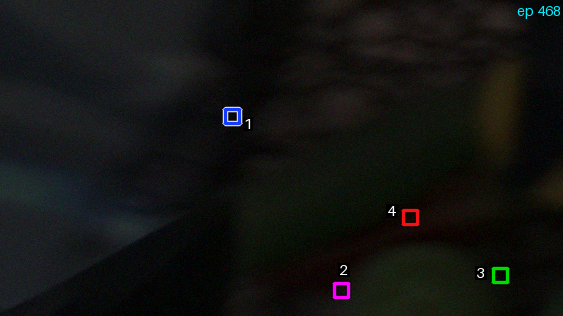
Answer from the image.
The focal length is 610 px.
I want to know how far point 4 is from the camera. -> 10.6in
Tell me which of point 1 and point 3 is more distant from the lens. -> point 1
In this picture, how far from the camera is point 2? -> 12.0in
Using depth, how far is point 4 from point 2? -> 2.3in
